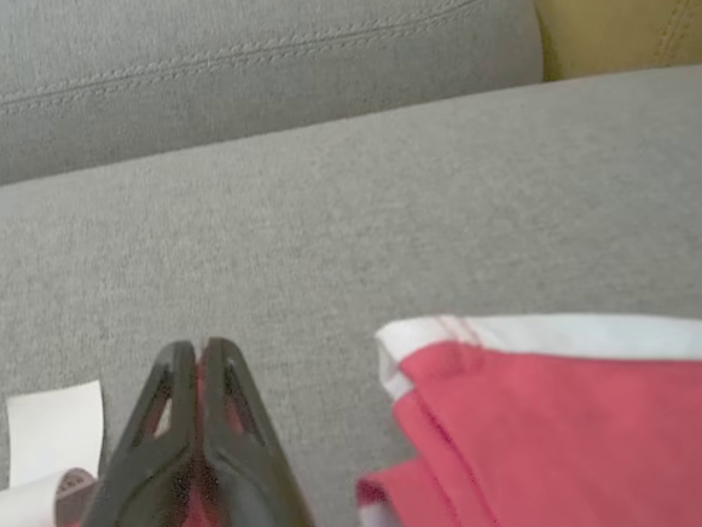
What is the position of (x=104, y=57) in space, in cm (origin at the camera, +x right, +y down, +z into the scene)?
(-13.4, -11.5, 31.5)

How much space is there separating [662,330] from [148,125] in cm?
27.4

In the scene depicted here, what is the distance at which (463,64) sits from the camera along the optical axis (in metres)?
0.369

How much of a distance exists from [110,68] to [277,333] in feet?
0.747

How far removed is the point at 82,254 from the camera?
18.4 centimetres

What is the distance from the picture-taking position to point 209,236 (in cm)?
19.0

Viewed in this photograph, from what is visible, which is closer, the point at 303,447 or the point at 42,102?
the point at 303,447

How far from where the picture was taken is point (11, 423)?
0.446 feet

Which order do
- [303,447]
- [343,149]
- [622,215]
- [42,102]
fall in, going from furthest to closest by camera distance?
[42,102]
[343,149]
[622,215]
[303,447]

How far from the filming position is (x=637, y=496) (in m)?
0.097

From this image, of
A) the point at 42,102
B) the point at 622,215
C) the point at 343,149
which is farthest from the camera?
the point at 42,102

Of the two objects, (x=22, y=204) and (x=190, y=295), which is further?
(x=22, y=204)

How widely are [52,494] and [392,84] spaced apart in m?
0.296

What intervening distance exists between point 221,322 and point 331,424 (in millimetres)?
43

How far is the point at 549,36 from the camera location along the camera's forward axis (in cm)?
41.8

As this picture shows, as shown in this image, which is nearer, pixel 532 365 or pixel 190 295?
pixel 532 365

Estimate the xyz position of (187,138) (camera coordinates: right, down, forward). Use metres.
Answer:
(-0.091, -0.072, 0.332)

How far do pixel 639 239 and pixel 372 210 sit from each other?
0.075 metres

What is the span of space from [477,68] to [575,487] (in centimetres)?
31.6

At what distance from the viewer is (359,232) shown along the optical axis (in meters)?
0.193

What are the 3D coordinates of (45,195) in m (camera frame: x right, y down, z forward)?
(-0.119, -0.028, 0.217)

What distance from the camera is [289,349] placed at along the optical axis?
0.517ft

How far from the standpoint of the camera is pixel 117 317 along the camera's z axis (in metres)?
0.163
